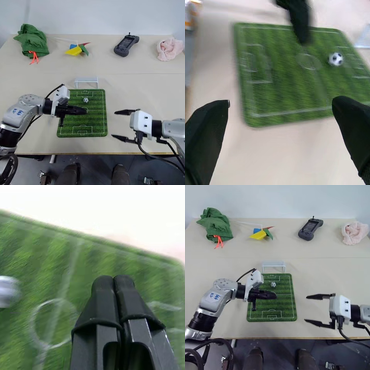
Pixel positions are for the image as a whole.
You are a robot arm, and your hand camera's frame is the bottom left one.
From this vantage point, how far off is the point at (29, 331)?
0.131 meters.

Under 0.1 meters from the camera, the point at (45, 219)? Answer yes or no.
No.

